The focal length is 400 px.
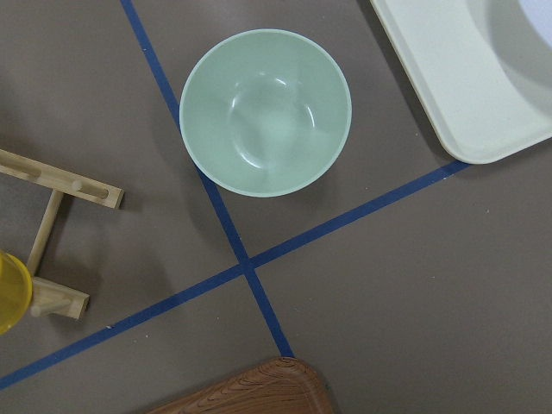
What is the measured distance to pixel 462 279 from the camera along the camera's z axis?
0.340 m

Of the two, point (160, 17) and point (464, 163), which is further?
point (160, 17)

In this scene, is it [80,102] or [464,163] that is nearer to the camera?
[464,163]

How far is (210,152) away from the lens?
0.330 meters

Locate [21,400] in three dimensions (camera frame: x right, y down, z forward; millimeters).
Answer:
(-231, 175, 361)

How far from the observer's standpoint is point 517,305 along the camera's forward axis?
0.334 meters

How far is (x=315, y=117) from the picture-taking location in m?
0.343

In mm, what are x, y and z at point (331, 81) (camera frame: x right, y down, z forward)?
(43, -99, 313)

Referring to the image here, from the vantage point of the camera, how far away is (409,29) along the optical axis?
1.181 ft

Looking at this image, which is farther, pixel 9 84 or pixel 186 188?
pixel 9 84

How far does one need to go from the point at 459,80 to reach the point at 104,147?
32.8cm

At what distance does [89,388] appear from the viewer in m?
0.357

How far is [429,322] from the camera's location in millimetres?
339

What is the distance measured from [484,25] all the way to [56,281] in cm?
45.2

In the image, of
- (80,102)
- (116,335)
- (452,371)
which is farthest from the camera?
(80,102)

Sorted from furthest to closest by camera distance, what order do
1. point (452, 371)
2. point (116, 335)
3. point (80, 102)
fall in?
point (80, 102)
point (116, 335)
point (452, 371)

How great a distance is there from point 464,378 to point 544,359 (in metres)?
0.067

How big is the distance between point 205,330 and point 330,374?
0.375 feet

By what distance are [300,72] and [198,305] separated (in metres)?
0.220

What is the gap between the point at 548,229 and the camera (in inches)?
13.29

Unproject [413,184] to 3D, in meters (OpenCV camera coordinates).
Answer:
(0.120, -0.021, 0.350)

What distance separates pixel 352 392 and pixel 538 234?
20.7 centimetres

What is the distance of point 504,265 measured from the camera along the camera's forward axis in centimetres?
33.8
